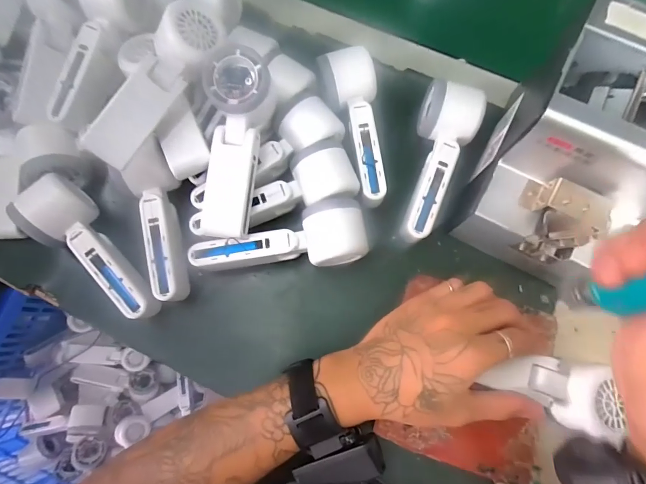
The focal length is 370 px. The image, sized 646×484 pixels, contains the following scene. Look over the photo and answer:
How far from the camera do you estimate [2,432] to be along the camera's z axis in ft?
2.34

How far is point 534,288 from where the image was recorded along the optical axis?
358mm

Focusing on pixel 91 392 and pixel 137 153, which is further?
pixel 91 392

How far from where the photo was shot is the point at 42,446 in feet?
2.28

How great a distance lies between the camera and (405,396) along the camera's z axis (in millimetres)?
265

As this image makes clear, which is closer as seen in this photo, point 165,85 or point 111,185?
point 165,85

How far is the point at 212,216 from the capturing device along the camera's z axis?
327 millimetres

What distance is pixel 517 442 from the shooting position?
297 millimetres

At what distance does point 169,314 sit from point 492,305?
0.29 meters

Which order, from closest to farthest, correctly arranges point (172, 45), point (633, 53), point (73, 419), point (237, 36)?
point (633, 53)
point (172, 45)
point (237, 36)
point (73, 419)

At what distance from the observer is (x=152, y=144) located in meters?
0.34

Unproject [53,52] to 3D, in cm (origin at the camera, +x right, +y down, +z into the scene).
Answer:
(-26.5, -18.7, 35.9)

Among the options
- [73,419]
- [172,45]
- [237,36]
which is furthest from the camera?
[73,419]

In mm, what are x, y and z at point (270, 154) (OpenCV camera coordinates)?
(-51, -85, 355)

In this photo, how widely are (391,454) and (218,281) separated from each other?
238mm

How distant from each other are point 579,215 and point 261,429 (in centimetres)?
29.0

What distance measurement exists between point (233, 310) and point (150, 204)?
128mm

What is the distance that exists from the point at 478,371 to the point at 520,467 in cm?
10.8

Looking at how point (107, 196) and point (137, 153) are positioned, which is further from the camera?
point (107, 196)

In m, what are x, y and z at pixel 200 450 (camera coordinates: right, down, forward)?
(-0.092, 0.157, 0.275)

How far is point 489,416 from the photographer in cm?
27.3

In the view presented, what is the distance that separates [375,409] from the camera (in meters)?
0.27

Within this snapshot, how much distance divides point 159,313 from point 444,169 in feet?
1.00
